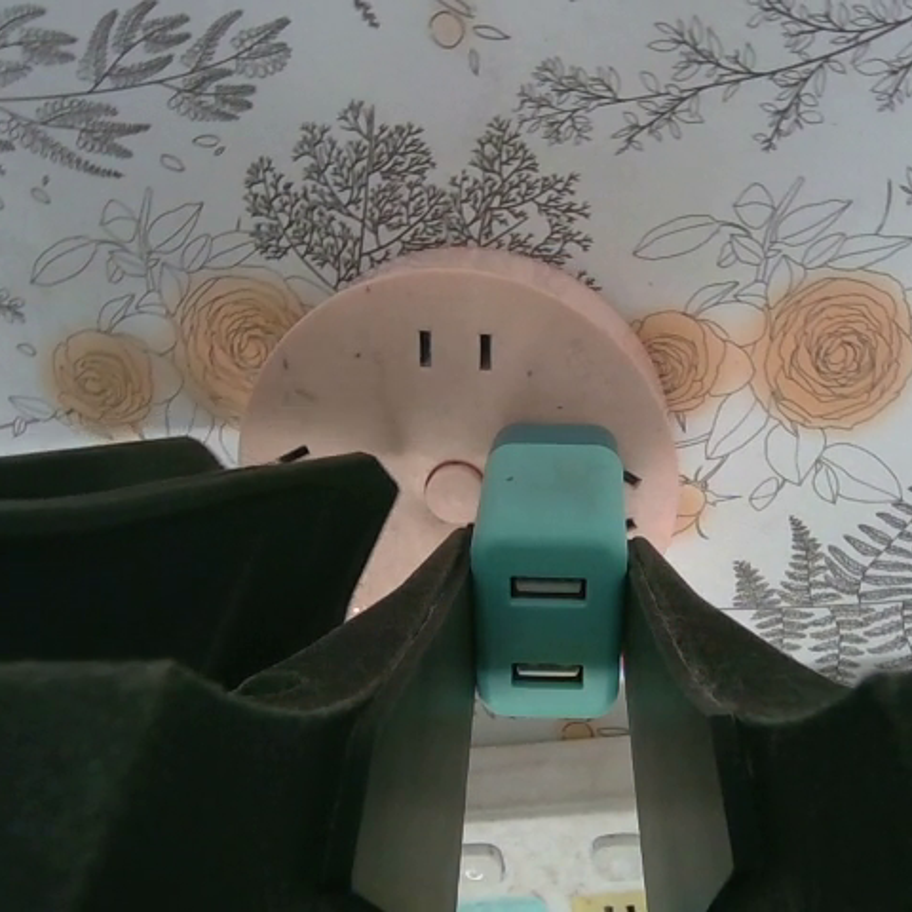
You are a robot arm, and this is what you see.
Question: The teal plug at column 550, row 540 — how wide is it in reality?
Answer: Approx. 25 mm.

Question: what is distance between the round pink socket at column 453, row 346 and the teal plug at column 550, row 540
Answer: Approx. 53 mm.

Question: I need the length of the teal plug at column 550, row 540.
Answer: Approx. 57 mm.

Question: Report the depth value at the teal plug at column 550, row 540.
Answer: Approx. 123 mm.

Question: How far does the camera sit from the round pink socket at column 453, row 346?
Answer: Approx. 155 mm.

